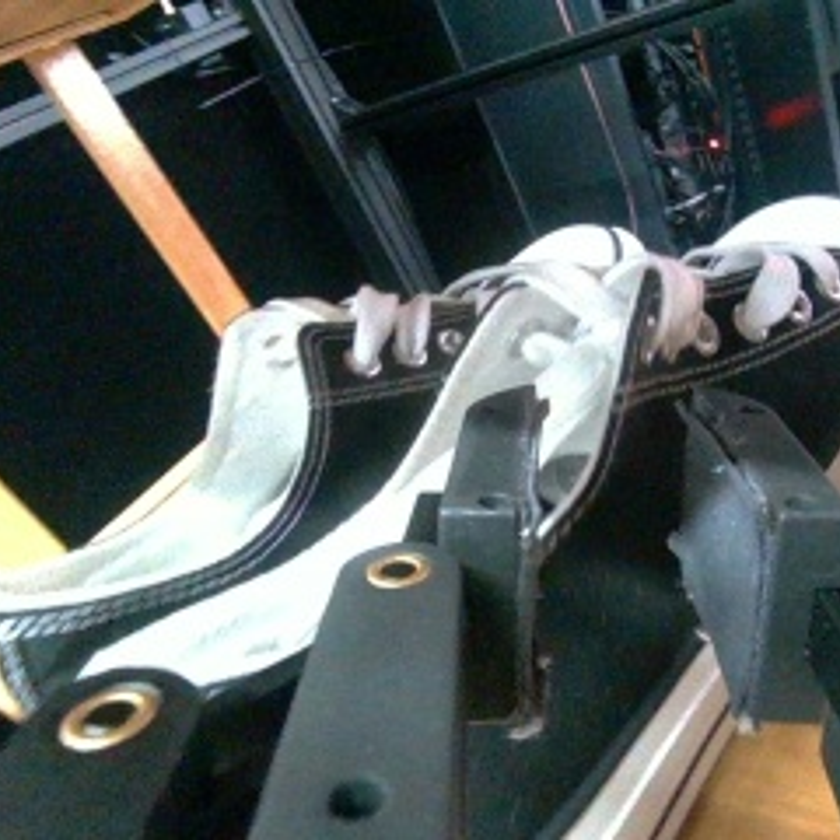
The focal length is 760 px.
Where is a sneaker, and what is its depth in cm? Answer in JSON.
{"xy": [330, 376], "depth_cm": 18.8}
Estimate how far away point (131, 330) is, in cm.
105.7
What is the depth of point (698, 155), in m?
1.607
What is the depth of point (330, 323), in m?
0.199
